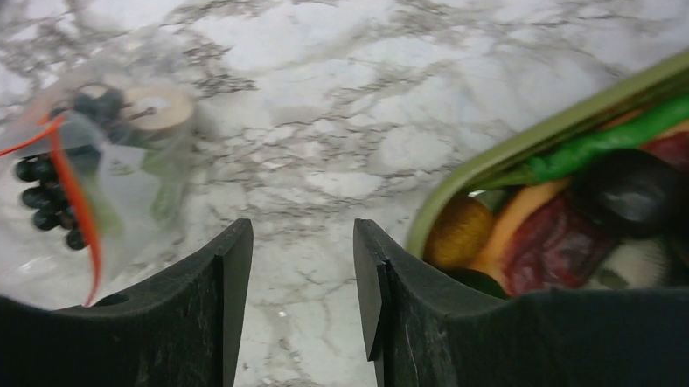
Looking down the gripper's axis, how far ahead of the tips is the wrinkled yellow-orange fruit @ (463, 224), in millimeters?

I'd say 74 mm.

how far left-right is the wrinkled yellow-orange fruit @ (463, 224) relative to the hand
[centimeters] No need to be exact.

12 cm to the right or so.

